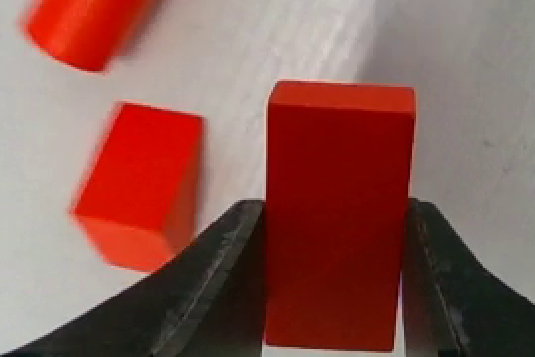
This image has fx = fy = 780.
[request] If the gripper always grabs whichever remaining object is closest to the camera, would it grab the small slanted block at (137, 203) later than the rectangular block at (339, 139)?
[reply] yes
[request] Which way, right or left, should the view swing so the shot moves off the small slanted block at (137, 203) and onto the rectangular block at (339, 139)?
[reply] right
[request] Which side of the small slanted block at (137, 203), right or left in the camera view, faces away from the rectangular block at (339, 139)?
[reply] left
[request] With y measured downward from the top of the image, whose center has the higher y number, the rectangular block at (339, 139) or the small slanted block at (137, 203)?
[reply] the small slanted block
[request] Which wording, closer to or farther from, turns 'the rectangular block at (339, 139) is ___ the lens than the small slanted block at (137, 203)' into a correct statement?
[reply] closer to
